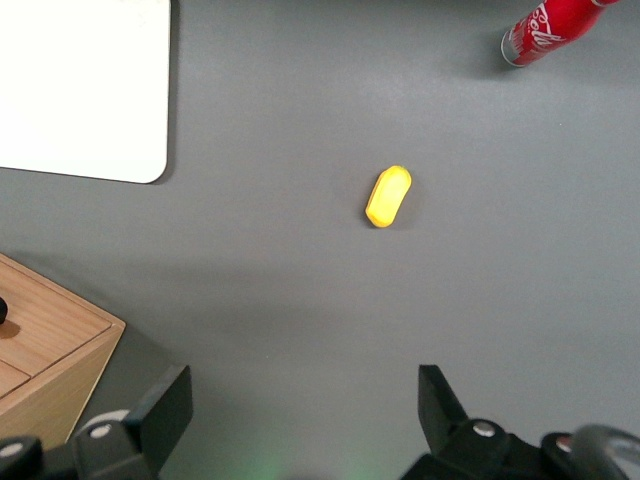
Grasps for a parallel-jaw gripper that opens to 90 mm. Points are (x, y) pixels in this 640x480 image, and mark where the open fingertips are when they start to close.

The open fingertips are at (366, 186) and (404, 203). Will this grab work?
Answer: Yes

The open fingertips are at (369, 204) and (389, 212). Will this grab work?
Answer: No

